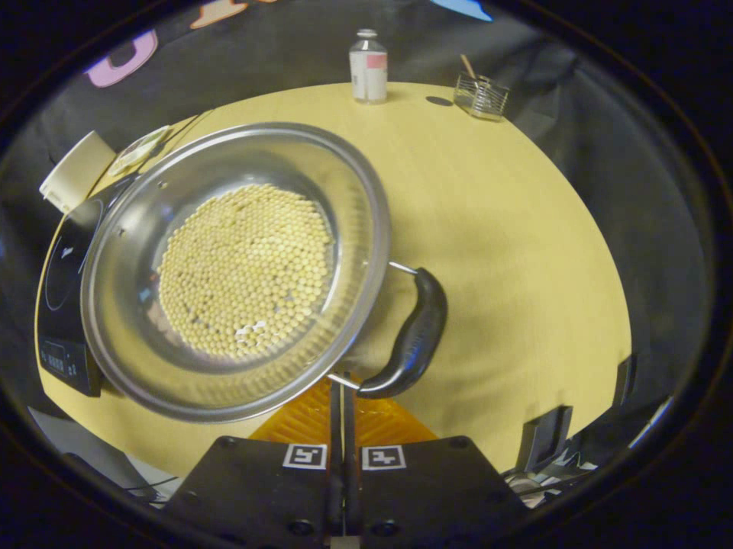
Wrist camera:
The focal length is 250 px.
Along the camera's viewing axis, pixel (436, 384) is 17.5cm out.
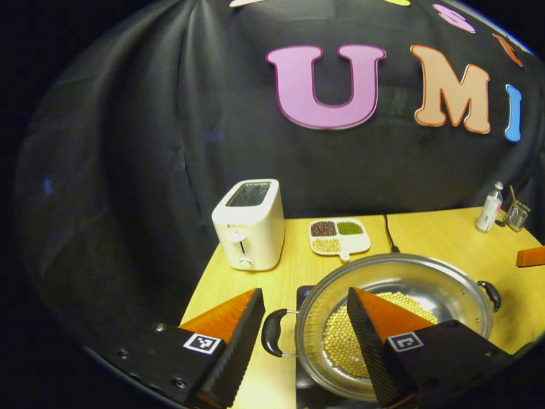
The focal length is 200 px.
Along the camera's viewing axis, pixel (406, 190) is 53.9cm out.
